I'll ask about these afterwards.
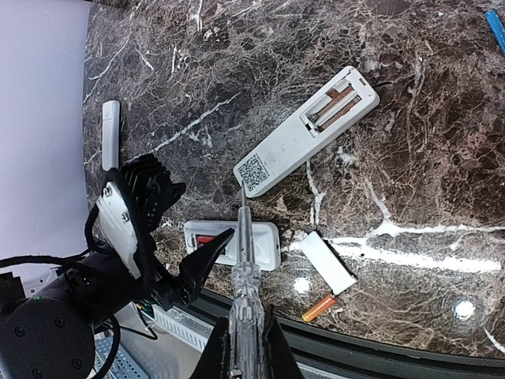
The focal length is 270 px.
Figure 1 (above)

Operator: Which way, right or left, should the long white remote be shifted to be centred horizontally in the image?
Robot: left
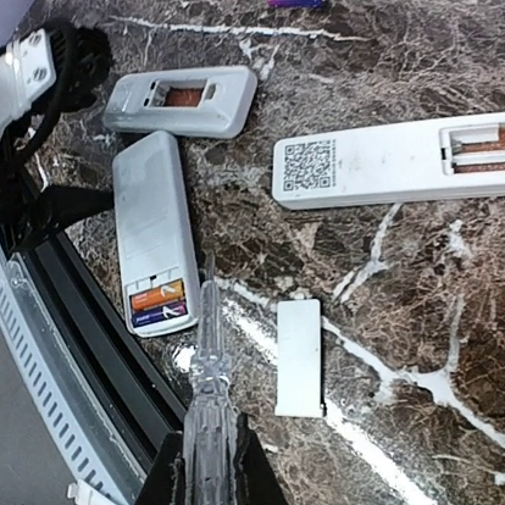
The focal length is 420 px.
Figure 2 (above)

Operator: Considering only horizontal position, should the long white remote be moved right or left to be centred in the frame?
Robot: right
